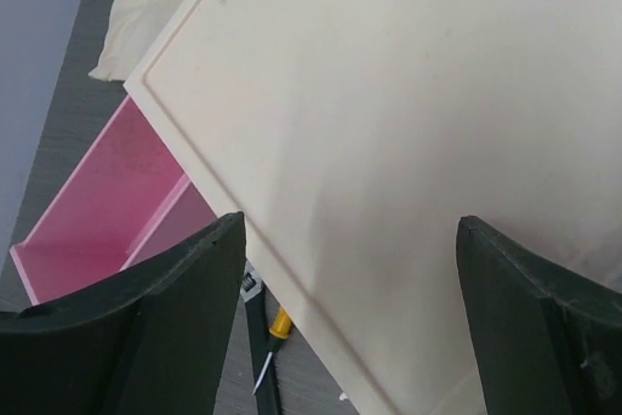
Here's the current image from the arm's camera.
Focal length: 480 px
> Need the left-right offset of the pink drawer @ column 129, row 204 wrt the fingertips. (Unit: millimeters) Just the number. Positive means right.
-143
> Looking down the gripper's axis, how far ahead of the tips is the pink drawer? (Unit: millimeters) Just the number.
95
